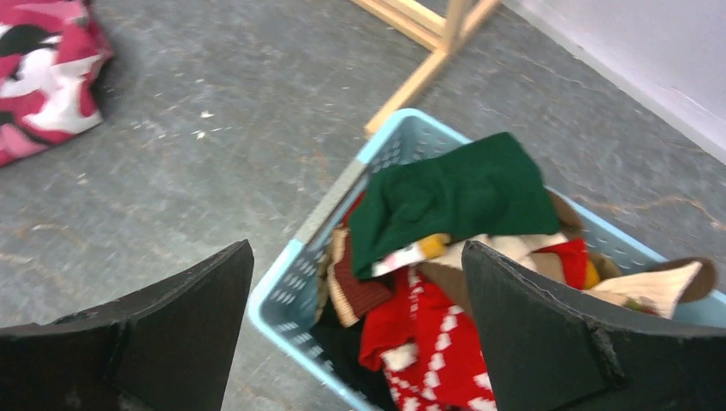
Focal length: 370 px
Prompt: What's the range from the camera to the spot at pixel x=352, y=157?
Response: 0.39 meters

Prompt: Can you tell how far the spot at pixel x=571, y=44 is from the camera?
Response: 0.43 meters

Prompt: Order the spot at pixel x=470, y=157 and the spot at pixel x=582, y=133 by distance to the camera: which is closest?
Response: the spot at pixel x=470, y=157

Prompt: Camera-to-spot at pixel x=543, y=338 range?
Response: 0.09 meters

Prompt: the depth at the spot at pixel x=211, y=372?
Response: 0.11 meters

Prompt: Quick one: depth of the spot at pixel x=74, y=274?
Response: 0.35 meters

